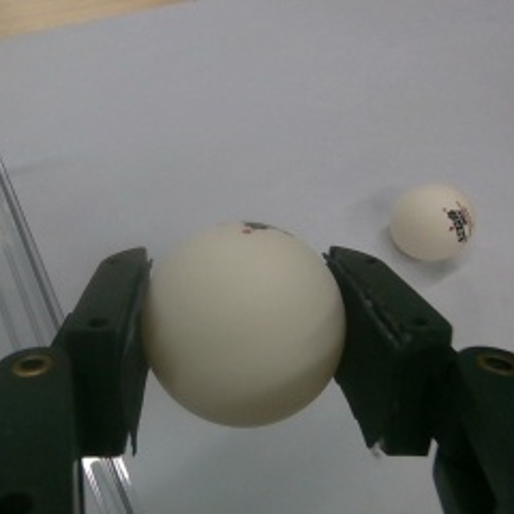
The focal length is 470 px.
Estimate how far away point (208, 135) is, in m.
0.285
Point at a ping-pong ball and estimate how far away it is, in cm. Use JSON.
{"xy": [433, 217], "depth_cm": 22.1}
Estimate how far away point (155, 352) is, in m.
0.085
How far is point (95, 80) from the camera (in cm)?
30.2
